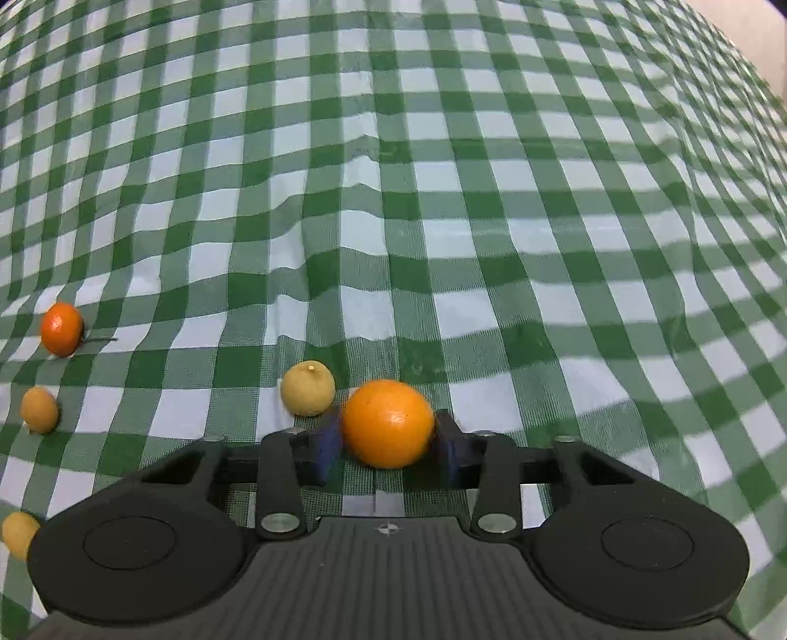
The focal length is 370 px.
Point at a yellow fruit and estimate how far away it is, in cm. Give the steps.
Pixel: (307, 385)
Edge pixels: (281, 397), (333, 380)
Span in pixels = sqrt((333 - 281)**2 + (397 - 380)**2) = 55 px
Physical span ~ 2.6 cm
Distance from the camera = focal length * physical span / span in pixels = 370 * 2.6 / 55 = 17.5 cm
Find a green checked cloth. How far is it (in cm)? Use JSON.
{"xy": [526, 212], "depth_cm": 23.9}
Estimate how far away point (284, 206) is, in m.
0.248
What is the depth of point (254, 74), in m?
0.269
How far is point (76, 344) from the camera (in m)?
0.185
